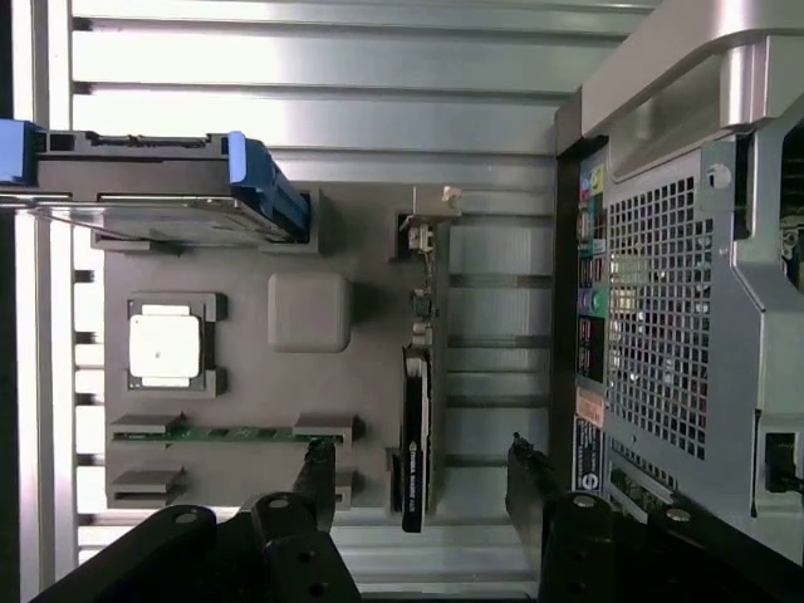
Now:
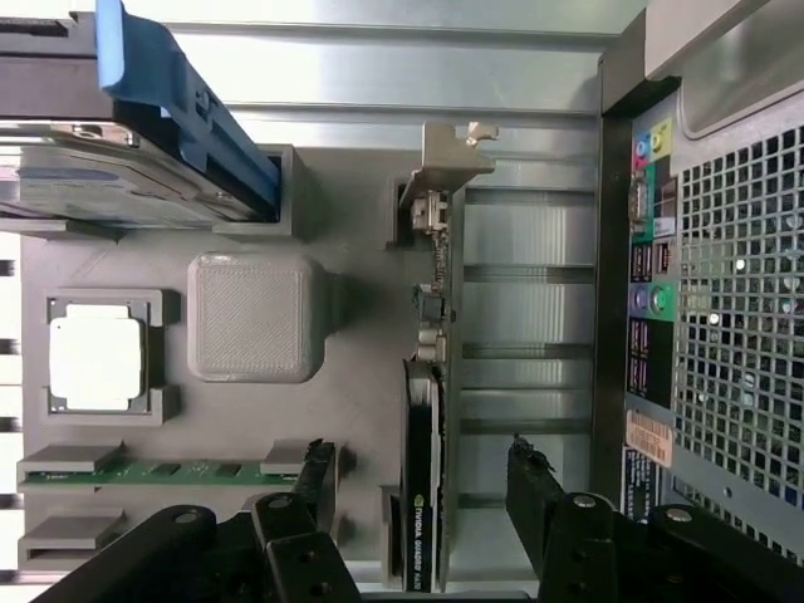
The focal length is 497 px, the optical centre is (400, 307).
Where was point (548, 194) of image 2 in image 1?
[517, 217]
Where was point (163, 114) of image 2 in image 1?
[257, 190]
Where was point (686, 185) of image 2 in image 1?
[612, 216]
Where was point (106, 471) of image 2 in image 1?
[172, 434]
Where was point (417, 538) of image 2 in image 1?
[412, 474]
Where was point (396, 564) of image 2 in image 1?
[396, 502]
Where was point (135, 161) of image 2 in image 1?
[231, 213]
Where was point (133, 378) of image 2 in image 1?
[193, 362]
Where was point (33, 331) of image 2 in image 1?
[115, 325]
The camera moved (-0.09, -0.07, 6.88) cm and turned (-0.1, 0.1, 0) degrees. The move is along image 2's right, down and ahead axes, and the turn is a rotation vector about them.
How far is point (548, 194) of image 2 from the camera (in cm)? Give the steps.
Same point in image 1: (517, 217)
Lens distortion: small
Without the rotation = (517, 217) rotated by (0.1, -0.1, 0) degrees = (516, 216)
Disparity in x = 516 − 548 = -32 px
Pixels from centre = 516 − 400 = 116 px
Depth = (focal length × move right − pixels from centre × move ahead) ÷ disparity = (497 × (-0.09) − 116 × 6.88) ÷ (-32) = (-44.73 − 798.08) ÷ (-32) = -842.81 ÷ (-32) = 26.3 cm
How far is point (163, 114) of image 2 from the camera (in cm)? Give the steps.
Same point in image 1: (257, 190)
Lens distortion: small
Without the rotation = (257, 190) rotated by (0.1, -0.1, 0) degrees = (256, 189)
Disparity in x = 256 − 163 = 93 px
Pixels from centre = 256 − 400 = -144 px
Depth = (focal length × move right − pixels from centre × move ahead) ÷ disparity = (497 × (-0.09) − (-144) × 6.88) ÷ 93 = (-44.73 − (-990.72)) ÷ 93 = 945.99 ÷ 93 = 10.2 cm
